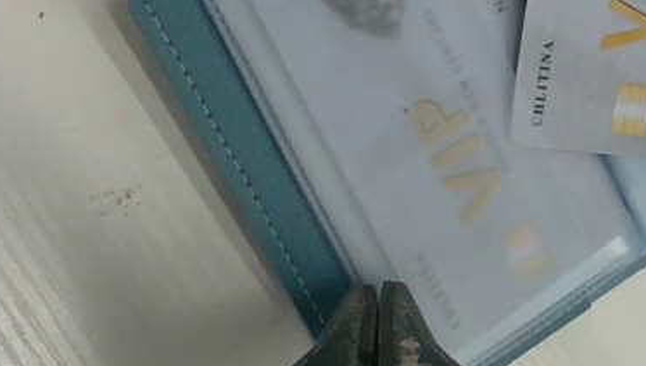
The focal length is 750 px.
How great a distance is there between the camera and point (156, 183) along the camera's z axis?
144 millimetres

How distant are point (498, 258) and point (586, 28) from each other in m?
0.052

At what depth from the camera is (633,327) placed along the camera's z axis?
0.550ft

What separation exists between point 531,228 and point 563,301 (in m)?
0.019

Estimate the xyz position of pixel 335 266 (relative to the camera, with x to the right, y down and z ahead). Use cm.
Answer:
(0.3, 1.6, 14.6)

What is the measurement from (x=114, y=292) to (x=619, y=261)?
4.24 inches

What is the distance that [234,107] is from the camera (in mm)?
141

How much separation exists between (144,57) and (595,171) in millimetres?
97

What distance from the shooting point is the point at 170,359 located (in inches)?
5.68

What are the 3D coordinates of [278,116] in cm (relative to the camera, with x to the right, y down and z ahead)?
(-0.8, -1.2, 14.3)

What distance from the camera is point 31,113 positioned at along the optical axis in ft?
0.458

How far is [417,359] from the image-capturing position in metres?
0.100

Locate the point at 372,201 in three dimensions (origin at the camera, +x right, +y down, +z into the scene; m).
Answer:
(0.010, 0.004, 0.147)

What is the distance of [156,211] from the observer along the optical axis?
144mm

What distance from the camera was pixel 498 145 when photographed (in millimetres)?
154

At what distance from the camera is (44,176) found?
140 millimetres

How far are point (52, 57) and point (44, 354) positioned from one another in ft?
0.177
